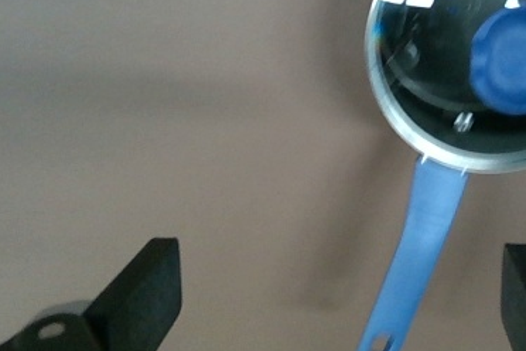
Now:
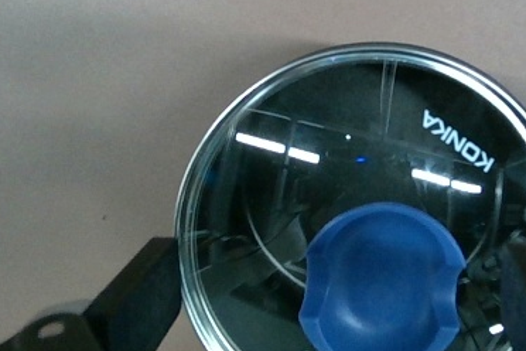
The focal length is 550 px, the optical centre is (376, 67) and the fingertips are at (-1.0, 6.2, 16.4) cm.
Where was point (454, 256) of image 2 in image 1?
out of view
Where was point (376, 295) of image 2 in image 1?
[517, 62]
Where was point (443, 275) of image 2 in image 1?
out of view
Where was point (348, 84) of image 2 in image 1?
out of view
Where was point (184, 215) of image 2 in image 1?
[371, 32]
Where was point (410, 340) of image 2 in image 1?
out of view
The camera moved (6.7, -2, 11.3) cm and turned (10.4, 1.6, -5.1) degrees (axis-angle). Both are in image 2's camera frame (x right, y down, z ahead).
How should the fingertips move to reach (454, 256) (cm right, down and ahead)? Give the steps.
Match in image 1: out of view, so can't triangulate
Depth by eye ≈ 18.6 cm
Right of the camera = (x - centre x) · depth / focal length = (454 - 376) · 18.6 / 550 = 2.6 cm
Down from the camera = (y - centre y) · depth / focal length = (256 - 67) · 18.6 / 550 = 6.4 cm
From the fingertips = (right, down, depth) - fingertips = (2.6, 6.4, 18.6) - (-1.0, 6.2, 16.4) = (3.6, 0.2, 2.2) cm
Between the fingers? no
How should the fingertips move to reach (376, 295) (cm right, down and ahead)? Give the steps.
Match in image 1: (517, 62)
Lens distortion: small
With the camera's turn undone = (517, 62) rotated by (-10.4, -1.6, 5.1) degrees = (498, 174)
Parallax in x = 498 - 376 = 122 px
Pixels from centre = 498 - 376 = 122 px
Depth = (focal length · move right - pixels from centre · move ahead) / parallax = (550 · 6.7 - 122 · 11.3) / 122 = (3685 - 1378.6) / 122 = 2306.4 / 122 = 18.9 cm
Right of the camera = (x - centre x) · depth / focal length = (376 - 376) · 18.9 / 550 = 0.0 cm
Down from the camera = (y - centre y) · depth / focal length = (295 - 67) · 18.9 / 550 = 7.8 cm
From the fingertips = (right, down, depth) - fingertips = (0.0, 7.8, 18.9) - (-1.0, 6.2, 16.4) = (1.0, 1.6, 2.5) cm
Between the fingers? no
